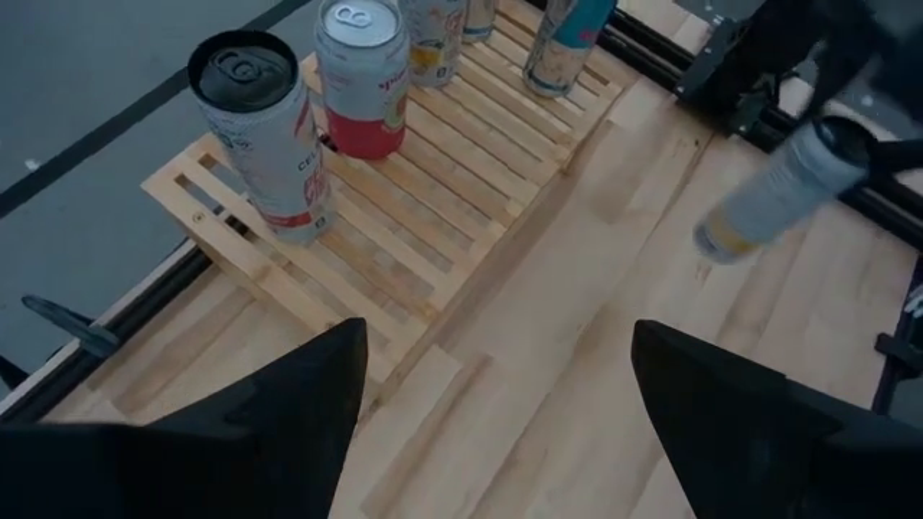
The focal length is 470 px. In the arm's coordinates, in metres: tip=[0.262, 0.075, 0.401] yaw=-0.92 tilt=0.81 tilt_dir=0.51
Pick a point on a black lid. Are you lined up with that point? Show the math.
Black lid: pixel (241, 67)
Spot straight below the gripper: (415, 457)
Error right in the image ≈ -0.115 m
Error up in the image ≈ 0.166 m
Image right, in the arm's axes = (cos(yaw), sin(yaw)) = (cos(-0.92), sin(-0.92)) = (0.606, -0.796)
Image up, in the arm's axes = (-sin(yaw), cos(yaw)) = (0.796, 0.606)
Move = error right · image right + error up · image up = -0.115 · (0.606, -0.796) + 0.166 · (0.796, 0.606) = (0.062, 0.192) m
Goal = tip + move = (0.262, 0.075) + (0.062, 0.192) = (0.324, 0.267) m
Length of the move = √(0.062² + 0.192²) = 0.202 m
Lined up (within 0.02 m)? 0.202 ≥ 0.02, so no
